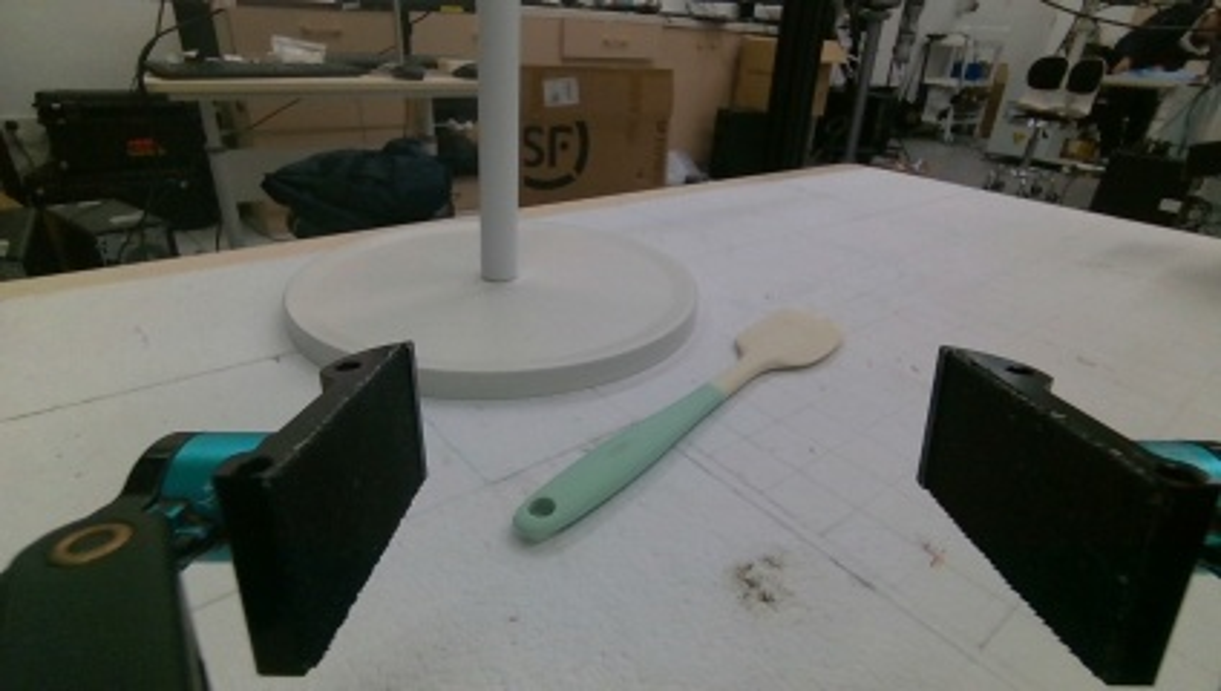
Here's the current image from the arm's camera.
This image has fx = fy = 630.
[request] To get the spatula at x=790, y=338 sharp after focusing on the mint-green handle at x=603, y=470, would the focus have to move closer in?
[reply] No
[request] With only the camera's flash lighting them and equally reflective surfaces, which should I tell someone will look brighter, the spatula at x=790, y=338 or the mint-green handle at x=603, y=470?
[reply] The mint-green handle
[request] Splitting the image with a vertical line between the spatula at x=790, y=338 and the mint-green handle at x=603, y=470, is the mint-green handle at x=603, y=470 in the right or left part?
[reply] Left
